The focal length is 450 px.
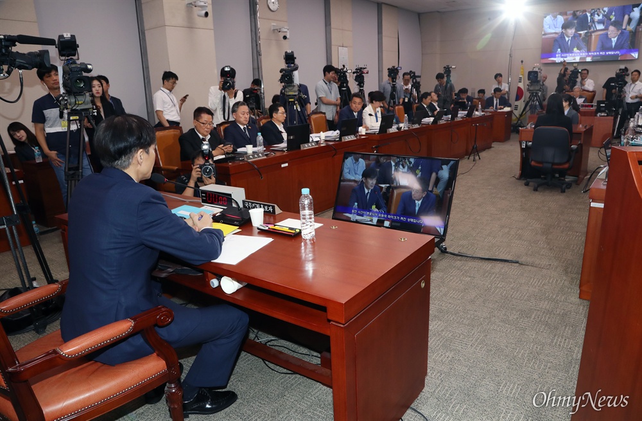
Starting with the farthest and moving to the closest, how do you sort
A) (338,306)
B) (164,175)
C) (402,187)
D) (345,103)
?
(345,103) > (164,175) > (402,187) > (338,306)

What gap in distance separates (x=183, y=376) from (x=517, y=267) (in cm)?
233

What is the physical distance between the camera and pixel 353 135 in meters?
4.86

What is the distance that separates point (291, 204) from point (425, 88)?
10052mm

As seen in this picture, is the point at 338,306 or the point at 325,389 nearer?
the point at 338,306

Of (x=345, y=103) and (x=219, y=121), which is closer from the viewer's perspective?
(x=219, y=121)

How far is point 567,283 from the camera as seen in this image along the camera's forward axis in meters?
2.89

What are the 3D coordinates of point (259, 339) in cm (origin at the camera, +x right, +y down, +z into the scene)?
(-33, 69, 241)

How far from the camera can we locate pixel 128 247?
1.42 metres

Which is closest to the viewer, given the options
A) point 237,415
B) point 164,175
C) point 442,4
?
point 237,415

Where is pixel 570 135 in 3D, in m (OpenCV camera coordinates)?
(2.84, -0.85, 5.09)

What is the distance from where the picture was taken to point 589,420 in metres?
1.26

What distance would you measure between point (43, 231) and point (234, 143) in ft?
6.63

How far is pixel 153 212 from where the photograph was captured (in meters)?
1.43

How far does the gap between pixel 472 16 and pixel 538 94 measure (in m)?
3.58

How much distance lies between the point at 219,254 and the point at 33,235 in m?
1.71

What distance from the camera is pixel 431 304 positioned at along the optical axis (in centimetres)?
267

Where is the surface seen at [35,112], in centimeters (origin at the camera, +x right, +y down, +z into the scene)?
(-244, -84, 381)

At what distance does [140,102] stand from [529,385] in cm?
592

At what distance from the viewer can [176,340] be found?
1.55m

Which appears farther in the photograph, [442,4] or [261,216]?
[442,4]

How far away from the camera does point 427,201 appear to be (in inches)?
98.9

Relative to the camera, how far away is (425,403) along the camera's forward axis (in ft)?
6.09
